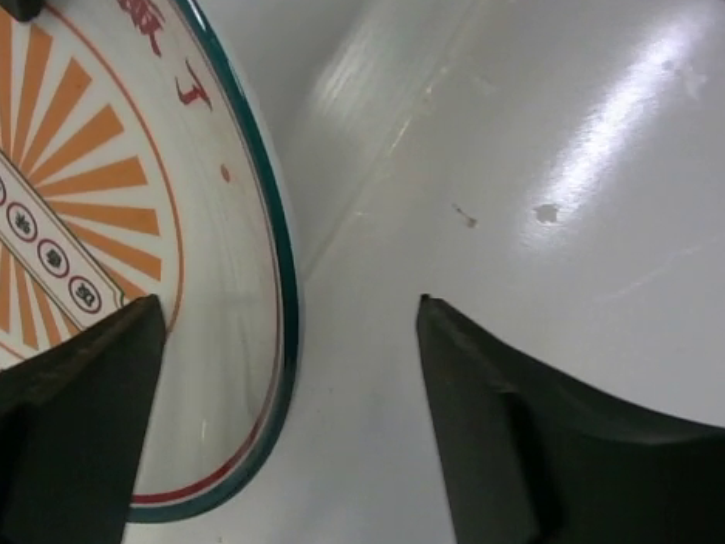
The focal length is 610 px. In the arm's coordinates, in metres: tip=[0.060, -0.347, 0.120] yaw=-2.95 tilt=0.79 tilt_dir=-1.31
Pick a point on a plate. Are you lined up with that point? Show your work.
Plate: at (42, 172)
Where the gripper would land if lowered vertically: (287, 309)
Offset right in the picture ≈ -0.065 m
Offset up in the picture ≈ 0.034 m
Picture right, in the arm's axes = (cos(yaw), sin(yaw)) = (cos(-2.95), sin(-2.95)) = (-0.982, -0.190)
Picture up, in the arm's axes = (-sin(yaw), cos(yaw)) = (0.190, -0.982)
Move = offset right * picture right + offset up * picture up = -0.065 * (-0.982, -0.190) + 0.034 * (0.190, -0.982) = (0.070, -0.021) m
Goal = tip + move = (0.060, -0.347) + (0.070, -0.021) = (0.130, -0.368) m
Length of the move = sqrt(0.070^2 + (-0.021)^2) = 0.073 m
Lined up (within 0.02 m)? 0.073 >= 0.02, so no
